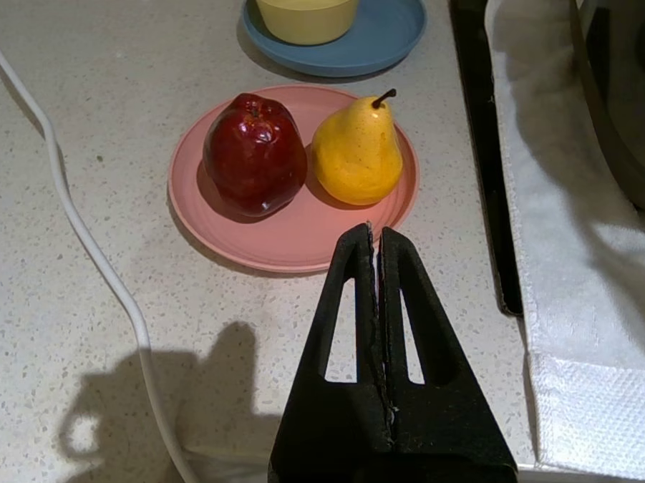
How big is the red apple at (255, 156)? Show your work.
Physical size ≈ 7.3 cm
Edges: (226, 107), (285, 204)
Apparent size = √((285 − 226)² + (204 − 107)²) = 114 px
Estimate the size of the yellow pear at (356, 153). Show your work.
Physical size ≈ 7.2 cm
Edges: (351, 103), (362, 204)
Apparent size = √((362 − 351)² + (204 − 103)²) = 102 px
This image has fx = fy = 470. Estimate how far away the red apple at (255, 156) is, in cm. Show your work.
Distance = focal length × physical size ÷ apparent size = 470 × 7.3 ÷ 114 = 30.1 cm
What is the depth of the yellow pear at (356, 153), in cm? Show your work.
Distance = focal length × physical size ÷ apparent size = 470 × 7.2 ÷ 102 = 33.2 cm
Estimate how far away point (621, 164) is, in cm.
33.6
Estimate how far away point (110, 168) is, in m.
0.370
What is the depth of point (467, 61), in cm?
45.7
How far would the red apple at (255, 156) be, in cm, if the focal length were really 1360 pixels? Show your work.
Distance = focal length × physical size ÷ apparent size = 1360 × 7.3 ÷ 114 = 87.1 cm
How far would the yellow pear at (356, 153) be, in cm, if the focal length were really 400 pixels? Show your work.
Distance = focal length × physical size ÷ apparent size = 400 × 7.2 ÷ 102 = 28.2 cm
